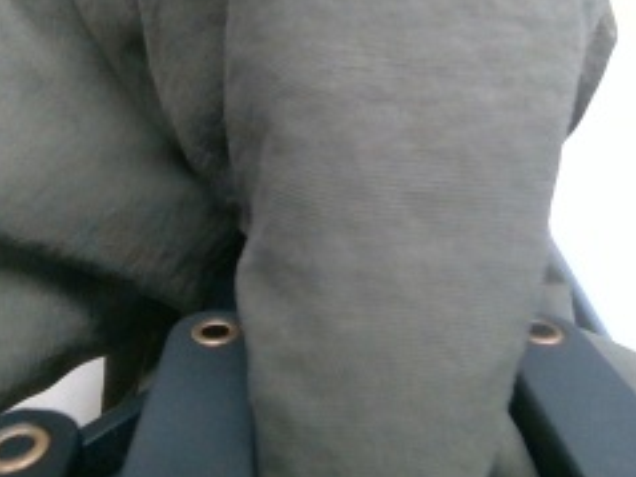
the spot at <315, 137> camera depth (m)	0.061
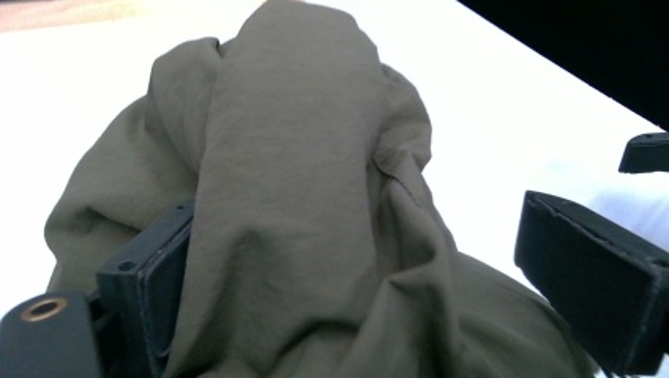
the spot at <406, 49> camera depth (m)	0.348
